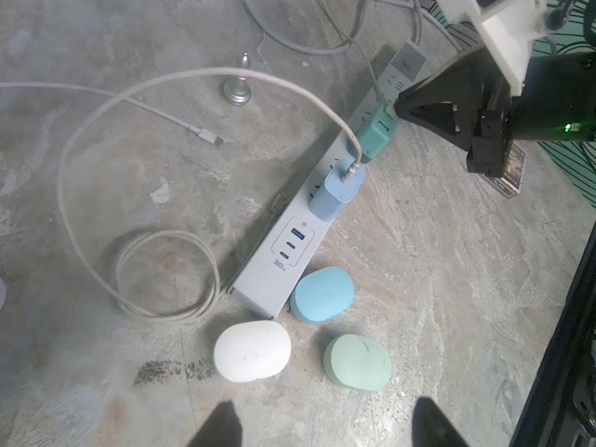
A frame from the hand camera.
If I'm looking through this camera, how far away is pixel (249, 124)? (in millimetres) Approximately 358 millimetres.
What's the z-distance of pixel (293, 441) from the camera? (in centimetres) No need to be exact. Approximately 26 centimetres.
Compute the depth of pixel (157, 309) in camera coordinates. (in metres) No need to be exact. Approximately 0.27 metres.
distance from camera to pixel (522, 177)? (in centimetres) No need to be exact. Approximately 48 centimetres.
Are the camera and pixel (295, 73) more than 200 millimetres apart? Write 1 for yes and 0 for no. 1
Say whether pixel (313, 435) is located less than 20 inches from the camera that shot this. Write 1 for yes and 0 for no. 1
